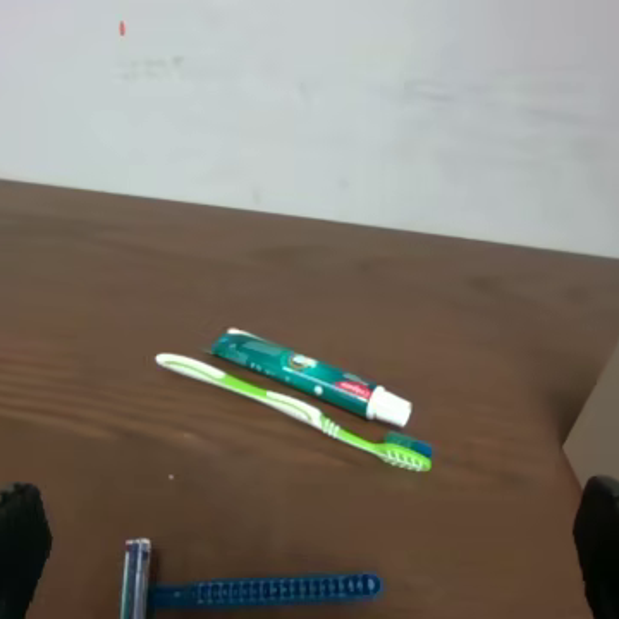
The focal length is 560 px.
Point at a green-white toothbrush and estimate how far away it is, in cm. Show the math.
Pixel: (403, 453)
Endpoints: (158, 363), (430, 461)
Size in pixels = √((430 - 158)² + (461 - 363)²) = 289 px
Actual size ≈ 18.2 cm
Depth = focal length × actual size / size in pixels = 560 × 18.2 / 289 = 35.3 cm
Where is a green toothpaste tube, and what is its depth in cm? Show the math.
Pixel: (318, 379)
Endpoints: (221, 338), (408, 417)
Size in pixels = √((408 - 221)² + (417 - 338)²) = 203 px
Actual size ≈ 13.9 cm
Depth = focal length × actual size / size in pixels = 560 × 13.9 / 203 = 38.3 cm
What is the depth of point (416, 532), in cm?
28.8
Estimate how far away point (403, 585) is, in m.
0.26
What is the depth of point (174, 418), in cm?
33.7
